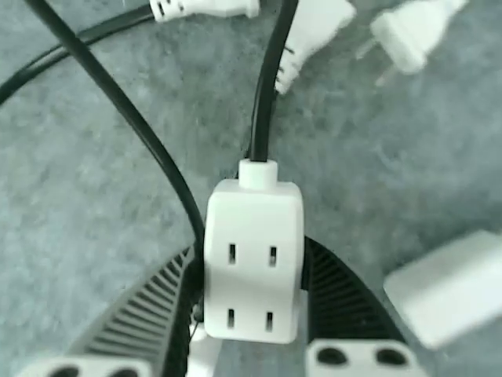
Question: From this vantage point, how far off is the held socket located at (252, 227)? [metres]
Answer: 0.108 m.

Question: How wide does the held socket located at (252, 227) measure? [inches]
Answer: 1.2 in.

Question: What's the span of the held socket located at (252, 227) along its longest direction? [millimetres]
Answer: 56 mm.

